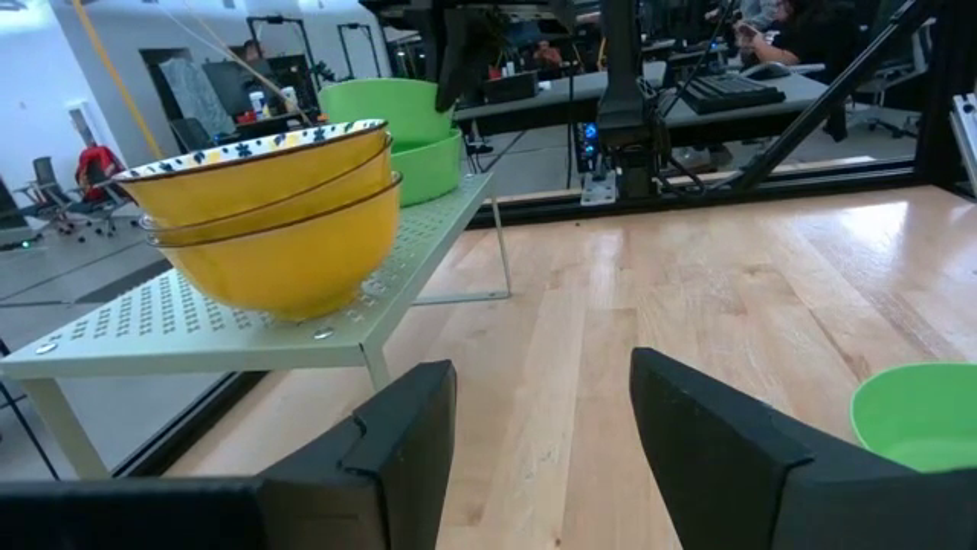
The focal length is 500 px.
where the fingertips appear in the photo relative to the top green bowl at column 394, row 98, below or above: below
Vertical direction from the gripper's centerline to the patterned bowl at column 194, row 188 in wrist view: up
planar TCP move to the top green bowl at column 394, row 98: 0.09 metres left, 0.06 metres up
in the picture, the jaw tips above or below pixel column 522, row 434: above
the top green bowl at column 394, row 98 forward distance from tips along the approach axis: 0.32 metres
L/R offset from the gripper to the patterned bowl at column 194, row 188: 0.12 metres left
